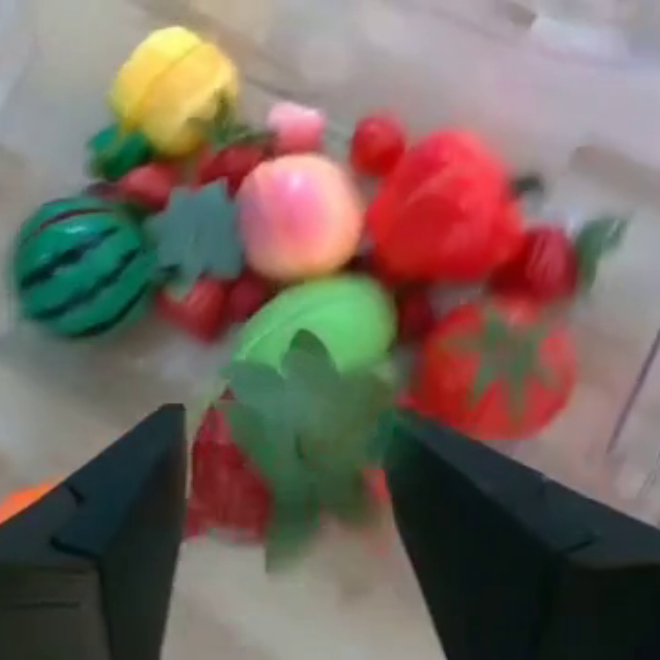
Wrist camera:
Question: If a plate must go to the right of both the tomato at (494, 363) and the striped melon in the image, which one must it go beside, the tomato at (494, 363) or the striped melon?
Answer: the tomato

Question: Which is nearer the left edge of the frame, the tomato at (494, 363) or the striped melon?
Answer: the striped melon

